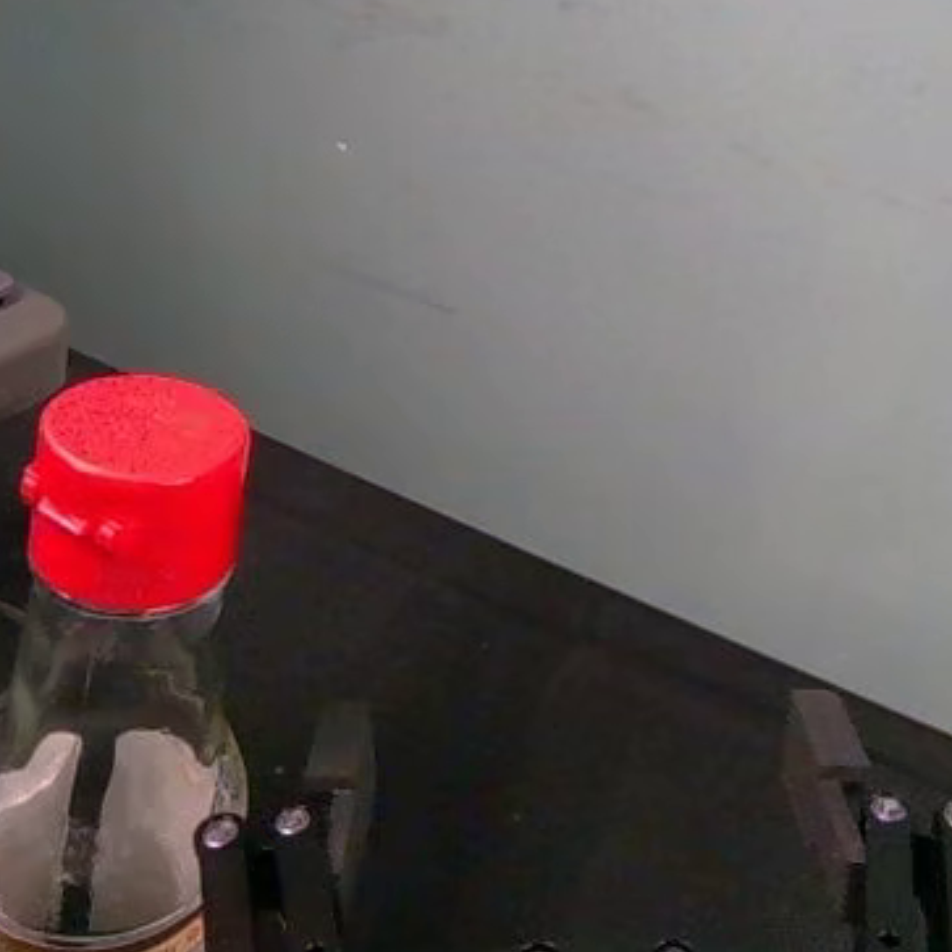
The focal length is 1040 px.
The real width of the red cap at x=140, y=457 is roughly 2.9 cm.
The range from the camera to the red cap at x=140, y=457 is 13.9 cm.
